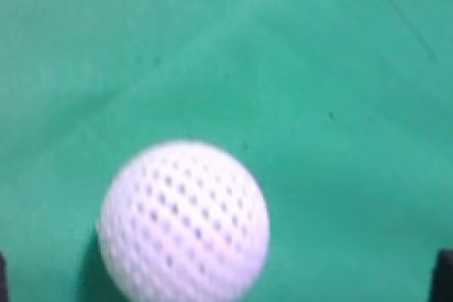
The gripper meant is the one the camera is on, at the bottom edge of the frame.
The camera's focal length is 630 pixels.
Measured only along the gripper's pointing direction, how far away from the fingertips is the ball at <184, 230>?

0.5 inches.

